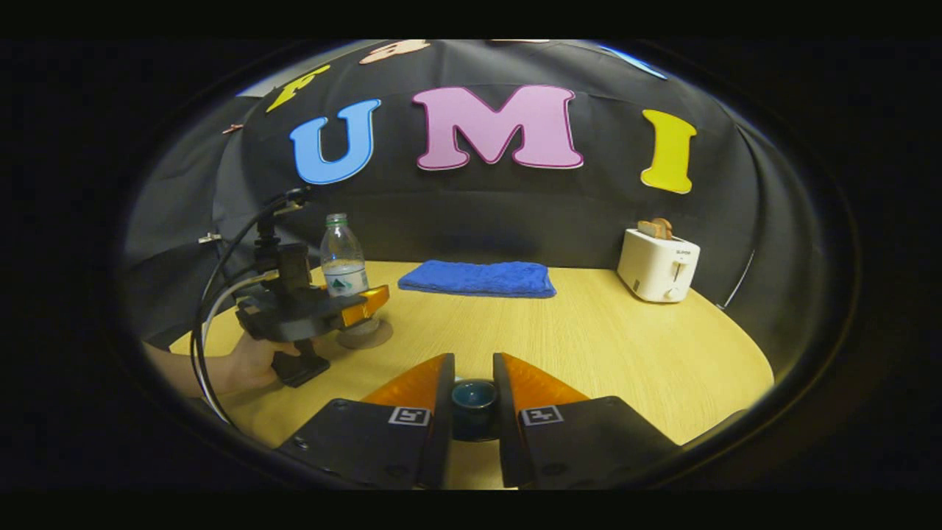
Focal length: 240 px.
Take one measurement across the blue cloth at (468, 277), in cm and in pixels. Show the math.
Real size ≈ 34.9 cm
Edges: (406, 275), (549, 280)
Size in the image = √((549 − 406)² + (280 − 275)²) = 143 px
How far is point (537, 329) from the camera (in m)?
0.372
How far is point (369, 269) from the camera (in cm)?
66.5
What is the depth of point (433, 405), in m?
0.080
